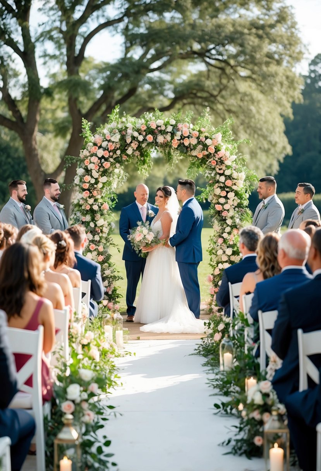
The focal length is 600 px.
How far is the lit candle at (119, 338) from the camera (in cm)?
785.9
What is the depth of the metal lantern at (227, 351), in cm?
580.9
